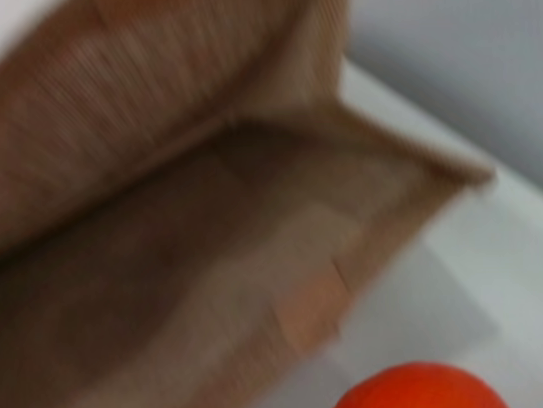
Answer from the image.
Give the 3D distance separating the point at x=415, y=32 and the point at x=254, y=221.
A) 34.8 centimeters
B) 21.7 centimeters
B) 21.7 centimeters
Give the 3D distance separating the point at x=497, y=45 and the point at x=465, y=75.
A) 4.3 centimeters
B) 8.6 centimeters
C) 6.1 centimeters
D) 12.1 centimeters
A) 4.3 centimeters
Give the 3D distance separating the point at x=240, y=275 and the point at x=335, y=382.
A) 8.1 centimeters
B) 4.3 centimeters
A) 8.1 centimeters
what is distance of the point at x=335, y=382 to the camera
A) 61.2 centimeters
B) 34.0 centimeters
B) 34.0 centimeters
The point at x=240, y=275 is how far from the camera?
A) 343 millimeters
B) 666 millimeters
A) 343 millimeters
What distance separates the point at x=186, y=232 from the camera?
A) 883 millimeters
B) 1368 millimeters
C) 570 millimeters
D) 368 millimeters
D) 368 millimeters
